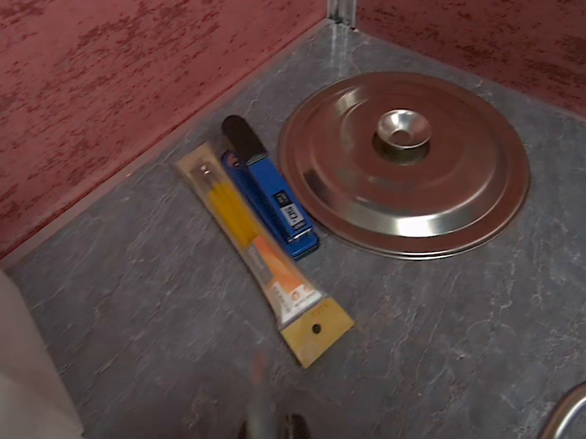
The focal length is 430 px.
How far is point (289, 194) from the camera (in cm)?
40.0
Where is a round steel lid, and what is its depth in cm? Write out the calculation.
Location: (401, 157)
Edge pixels: (293, 112), (513, 216)
Size in pixels = √((513 − 293)² + (216 − 112)²) = 243 px
True size ≈ 25.7 cm
Depth = focal length × true size ÷ size in pixels = 430 × 25.7 ÷ 243 = 45.5 cm
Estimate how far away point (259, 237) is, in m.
0.401
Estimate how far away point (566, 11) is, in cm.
50.9
